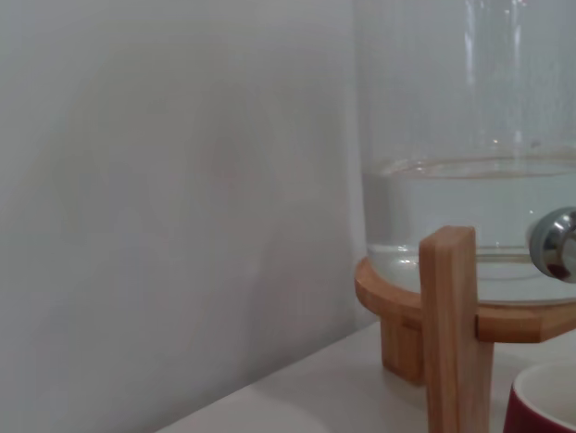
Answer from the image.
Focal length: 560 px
- Along the viewing direction, how far away is the surface at (246, 222)? Answer in a sentence.
- It's 41.2 cm away.
- Along the viewing direction, how far away is the surface at (541, 208)? Answer in a sentence.
- It's 26.6 cm away.
- Along the viewing direction, how far away is the surface at (145, 70)? Answer in a sentence.
- It's 32.5 cm away.
- Along the viewing direction, how far away is the surface at (259, 193)? Answer in a sentence.
- It's 41.7 cm away.
